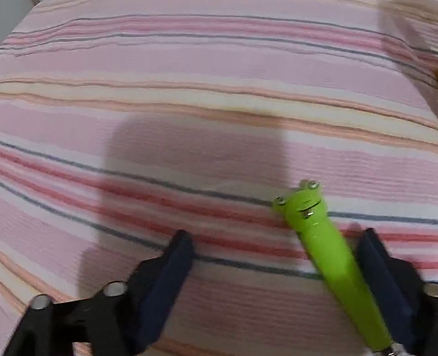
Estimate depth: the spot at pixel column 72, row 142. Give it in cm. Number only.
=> 15.3
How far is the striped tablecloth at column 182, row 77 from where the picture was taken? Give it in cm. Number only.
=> 16.2
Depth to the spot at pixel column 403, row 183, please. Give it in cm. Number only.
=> 11.1
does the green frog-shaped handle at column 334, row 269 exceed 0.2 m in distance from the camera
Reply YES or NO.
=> NO
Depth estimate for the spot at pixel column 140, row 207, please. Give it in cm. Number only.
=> 12.8
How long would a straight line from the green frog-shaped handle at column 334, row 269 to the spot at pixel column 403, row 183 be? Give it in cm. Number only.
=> 5.6
